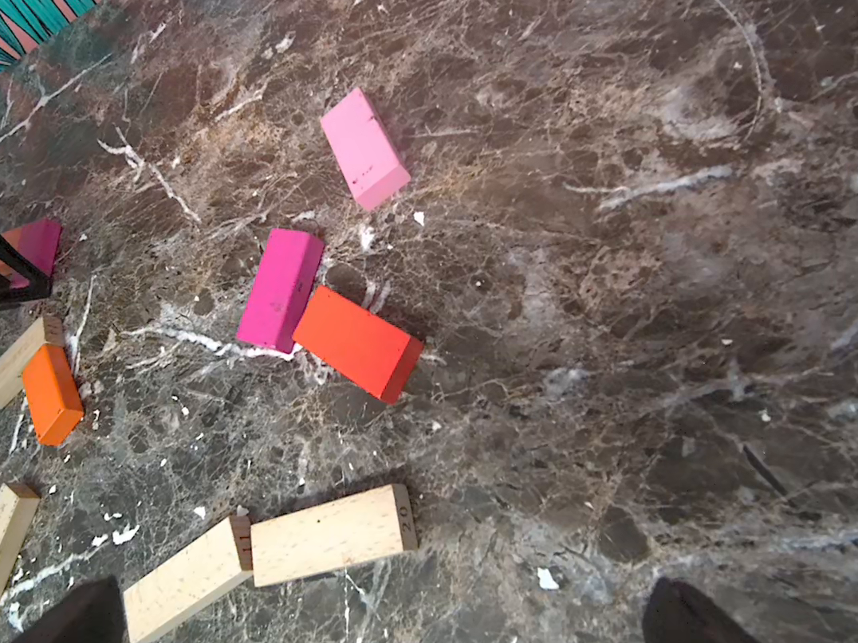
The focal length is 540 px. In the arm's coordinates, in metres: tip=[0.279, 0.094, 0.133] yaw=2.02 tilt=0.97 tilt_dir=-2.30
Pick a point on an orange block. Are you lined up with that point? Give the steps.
Orange block: at (340, 333)
Going straight down, the gripper lands at: (546, 578)
Offset right in the picture ≈ -0.081 m
Offset up in the picture ≈ 0.095 m
Picture right, in the arm's axes = (cos(yaw), sin(yaw)) = (cos(2.02), sin(2.02)) = (-0.434, 0.901)
Picture up, in the arm's axes = (-sin(yaw), cos(yaw)) = (-0.901, -0.434)
Move = offset right × picture right + offset up × picture up = -0.081 × (-0.434, 0.901) + 0.095 × (-0.901, -0.434) = (-0.050, -0.114) m
New position = tip + move = (0.279, 0.094) + (-0.050, -0.114) = (0.229, -0.020) m
Length of the move = √((-0.050)² + (-0.114)²) = 0.124 m
Lined up (within 0.02 m)? 0.124 ≥ 0.02, so no
